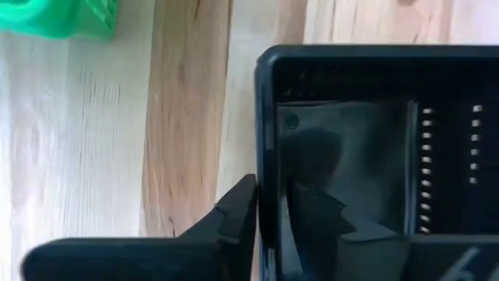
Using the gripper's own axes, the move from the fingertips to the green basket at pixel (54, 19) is 0.076 meters to the left, 0.066 meters up and 0.003 meters back.
